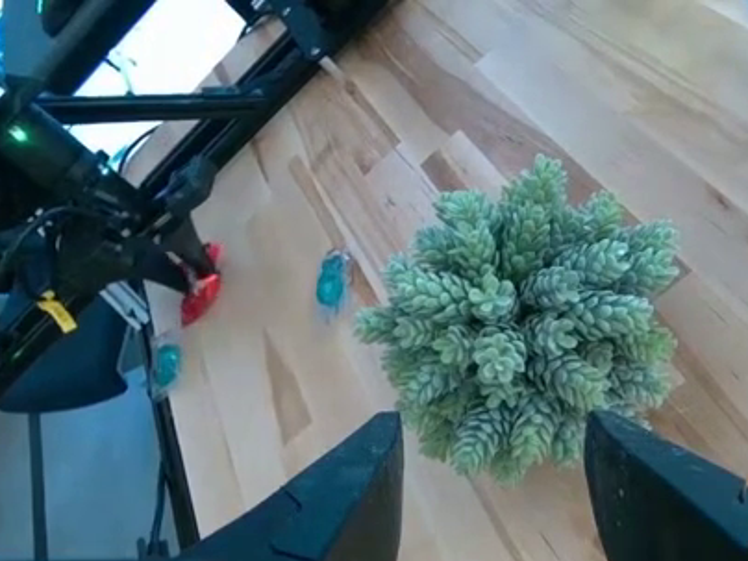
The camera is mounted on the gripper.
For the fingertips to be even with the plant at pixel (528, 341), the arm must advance 0.139 metres.
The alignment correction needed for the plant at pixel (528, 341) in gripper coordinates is 0.024 metres to the right and 0.036 metres down.
